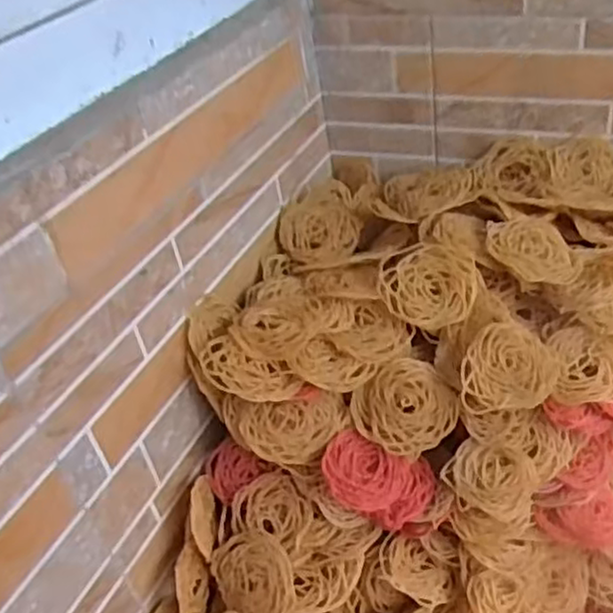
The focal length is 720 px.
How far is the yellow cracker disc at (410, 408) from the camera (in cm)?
48.4
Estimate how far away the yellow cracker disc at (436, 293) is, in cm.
50.7
